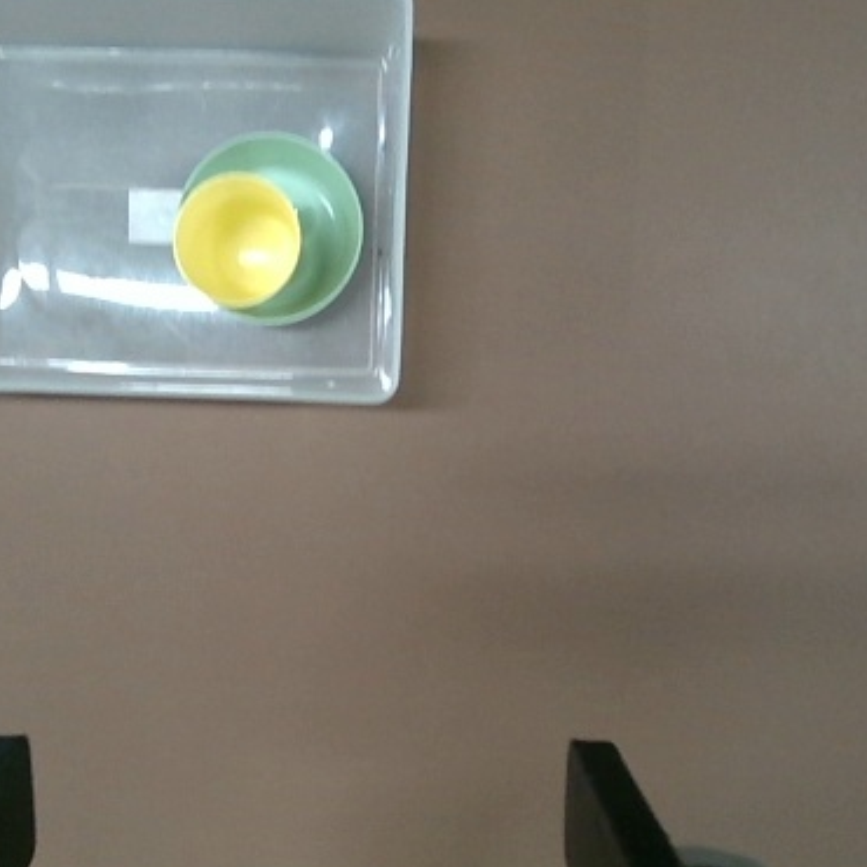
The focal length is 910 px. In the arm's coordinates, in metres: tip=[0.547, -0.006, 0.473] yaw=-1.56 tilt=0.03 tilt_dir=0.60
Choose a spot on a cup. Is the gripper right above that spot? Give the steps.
Cup: at (237, 237)
Spot straight below the gripper: (356, 501)
Gap right in the image ≈ -0.066 m
Gap up in the image ≈ 0.170 m
Image right, in the arm's axes = (cos(yaw), sin(yaw)) = (cos(-1.56), sin(-1.56)) = (0.011, -1.000)
Image up, in the arm's axes = (-sin(yaw), cos(yaw)) = (1.000, 0.011)
Move = gap right × image right + gap up × image up = -0.066 × (0.011, -1.000) + 0.170 × (1.000, 0.011) = (0.169, 0.068) m
Goal = tip + move = (0.547, -0.006) + (0.169, 0.068) = (0.716, 0.062) m
Length of the move = √(0.169² + 0.068²) = 0.182 m
Lined up (within 0.02 m)? 0.182 ≥ 0.02, so no
